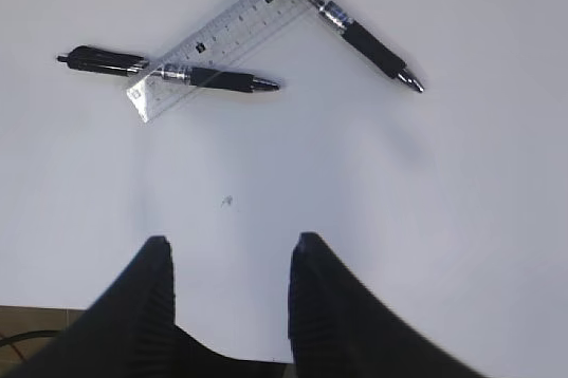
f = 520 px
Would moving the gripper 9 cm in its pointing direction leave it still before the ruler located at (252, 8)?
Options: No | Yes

Yes

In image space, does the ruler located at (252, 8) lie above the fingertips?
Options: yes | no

yes

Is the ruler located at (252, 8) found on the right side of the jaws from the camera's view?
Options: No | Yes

Yes

